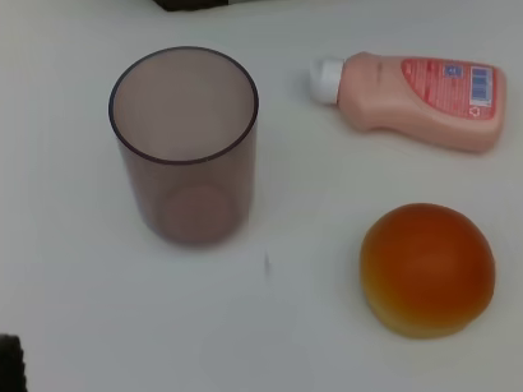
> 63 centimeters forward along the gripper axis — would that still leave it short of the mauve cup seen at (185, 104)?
No
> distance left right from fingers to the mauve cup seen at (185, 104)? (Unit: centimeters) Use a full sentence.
The left/right gap between the gripper fingers and the mauve cup seen at (185, 104) measures 3.6 centimeters to the left.
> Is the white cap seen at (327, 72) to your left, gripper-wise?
No
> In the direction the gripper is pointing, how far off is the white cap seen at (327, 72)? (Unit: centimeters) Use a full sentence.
The white cap seen at (327, 72) lies ahead of the gripper tips, along the gripper axis, by 34.1 centimeters.
